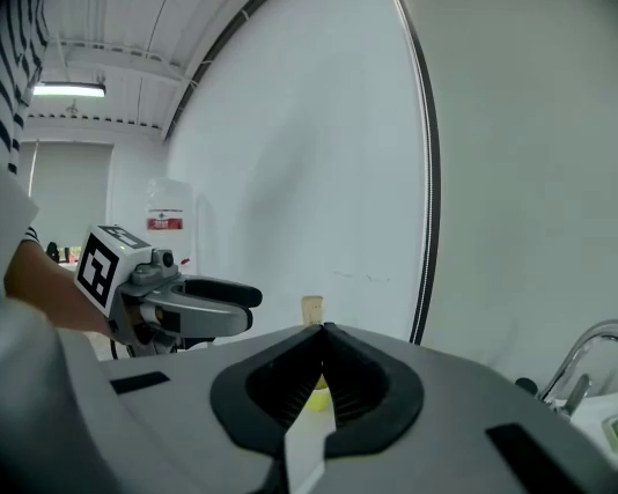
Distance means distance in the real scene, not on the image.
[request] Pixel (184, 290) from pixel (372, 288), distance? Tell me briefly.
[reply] Close to 0.280 m.
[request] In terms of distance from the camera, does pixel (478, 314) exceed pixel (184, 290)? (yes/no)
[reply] yes
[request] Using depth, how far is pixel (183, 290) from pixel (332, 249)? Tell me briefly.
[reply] Roughly 0.258 m.
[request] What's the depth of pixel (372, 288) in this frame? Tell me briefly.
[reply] It's about 0.292 m away.
